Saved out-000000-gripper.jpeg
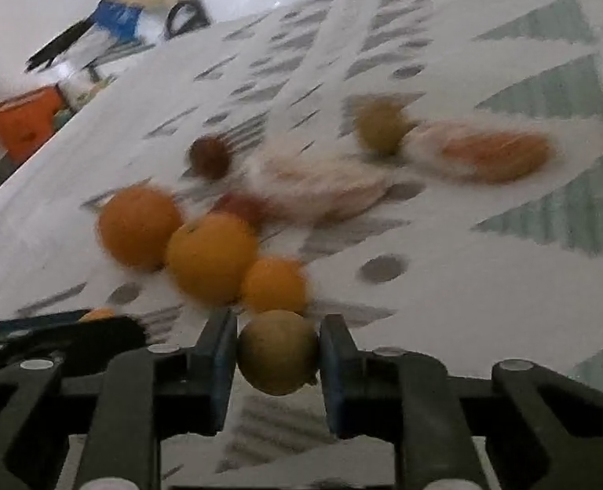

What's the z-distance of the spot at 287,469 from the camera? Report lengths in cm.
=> 16.9
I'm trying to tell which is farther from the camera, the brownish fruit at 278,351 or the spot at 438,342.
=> spot at 438,342
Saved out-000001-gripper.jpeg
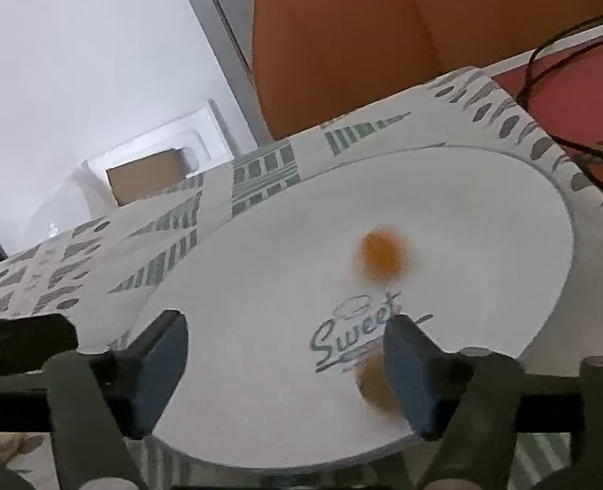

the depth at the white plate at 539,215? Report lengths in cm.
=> 22.7
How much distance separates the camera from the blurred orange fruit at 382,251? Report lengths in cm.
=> 29.3
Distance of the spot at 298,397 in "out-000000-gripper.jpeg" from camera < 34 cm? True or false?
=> true
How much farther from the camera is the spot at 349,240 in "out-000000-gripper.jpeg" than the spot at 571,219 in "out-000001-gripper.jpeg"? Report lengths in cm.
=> 3.3
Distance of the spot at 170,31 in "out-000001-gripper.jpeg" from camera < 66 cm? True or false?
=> false
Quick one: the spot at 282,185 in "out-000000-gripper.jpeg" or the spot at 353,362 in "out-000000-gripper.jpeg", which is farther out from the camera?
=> spot at 282,185 in "out-000000-gripper.jpeg"
